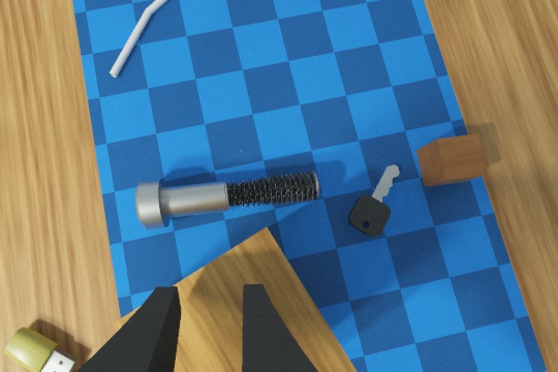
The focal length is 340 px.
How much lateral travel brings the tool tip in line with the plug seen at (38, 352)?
Left: 0.088 m.

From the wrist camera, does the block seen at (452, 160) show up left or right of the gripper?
Right.

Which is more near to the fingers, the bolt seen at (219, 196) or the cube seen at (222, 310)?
The cube.

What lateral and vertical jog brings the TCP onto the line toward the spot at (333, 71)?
Right: 0.063 m and up: 0.043 m.

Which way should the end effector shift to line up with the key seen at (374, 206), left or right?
Right.

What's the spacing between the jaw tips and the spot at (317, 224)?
0.092 m.

